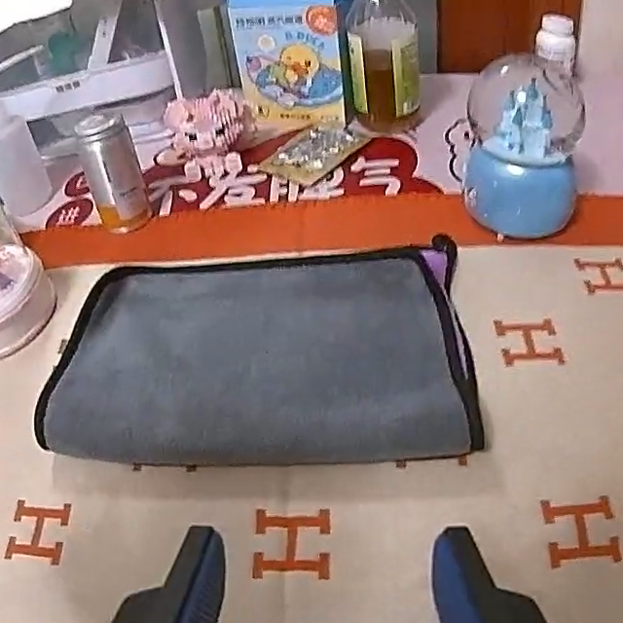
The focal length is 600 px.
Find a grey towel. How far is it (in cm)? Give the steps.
Location: (344, 355)
Endpoints: (45, 385), (466, 344)
Apparent size = √((466 − 45)² + (385 − 344)²) = 423 px
Real size ≈ 30.0 cm
Depth = focal length × real size / apparent size = 600 × 30.0 / 423 = 42.6 cm
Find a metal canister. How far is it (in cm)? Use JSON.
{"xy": [106, 145], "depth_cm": 47.4}
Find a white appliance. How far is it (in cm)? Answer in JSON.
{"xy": [79, 13], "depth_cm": 51.9}
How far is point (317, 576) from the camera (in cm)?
32.7
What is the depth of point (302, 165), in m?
0.575
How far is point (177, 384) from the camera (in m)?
0.399
